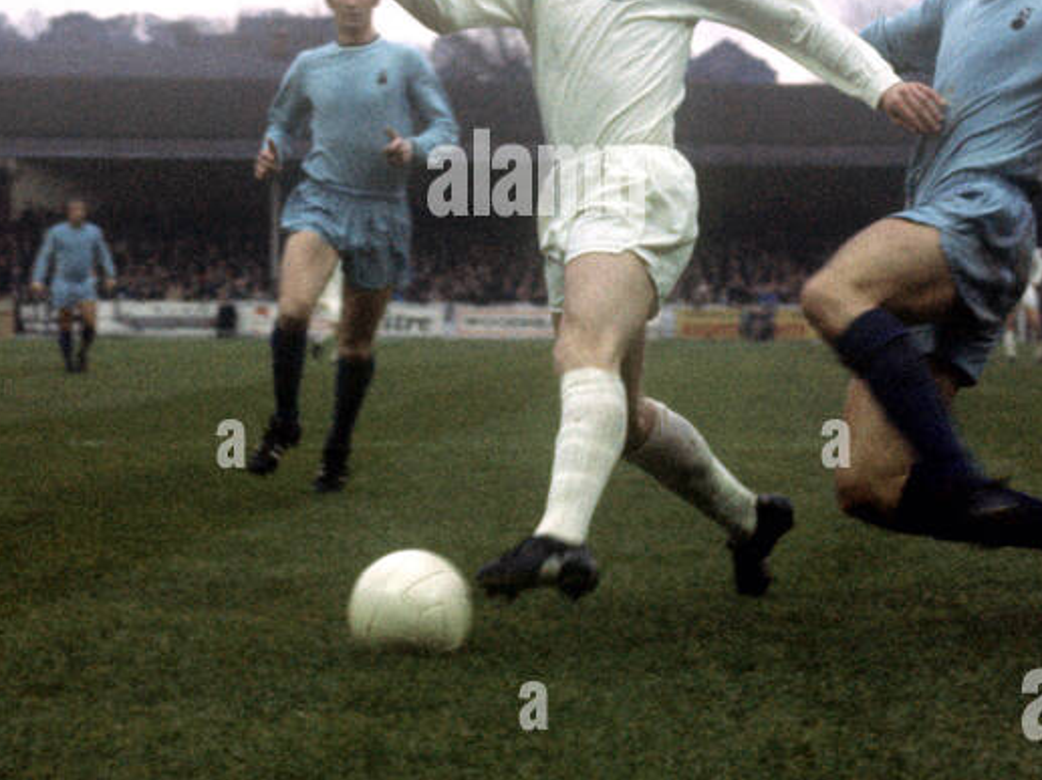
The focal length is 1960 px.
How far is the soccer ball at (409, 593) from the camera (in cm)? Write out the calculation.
Endpoints: (347, 604), (472, 604)
Actual size ≈ 31.0 cm
Size in pixels = 472 - 347 = 125 px
Depth = focal length · actual size / size in pixels = 1960 · 31.0 / 125 = 486.1 cm
